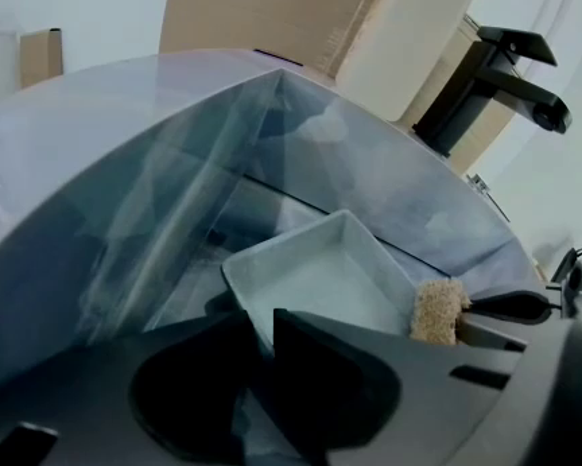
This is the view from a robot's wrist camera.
Depth-wise, which is further back, the pan at (326, 275) or the point at (350, 85)? The pan at (326, 275)
Which sits closer to the camera, the point at (121, 105) or the point at (239, 39), in this frame? The point at (121, 105)
Need the closer of the point at (373, 380) and the point at (443, 235) to the camera. The point at (373, 380)
Okay, the point at (213, 128) versus the point at (280, 263): which one's closer to the camera? The point at (213, 128)
Can you estimate how far the point at (280, 263) is from the point at (443, 235)? Answer in mm. 246 mm
